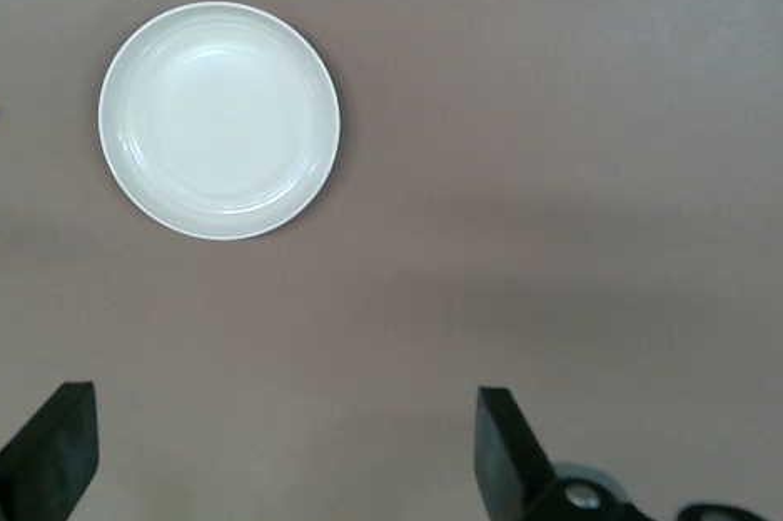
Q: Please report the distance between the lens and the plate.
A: 55.4 cm.
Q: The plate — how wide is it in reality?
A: 20.0 cm.
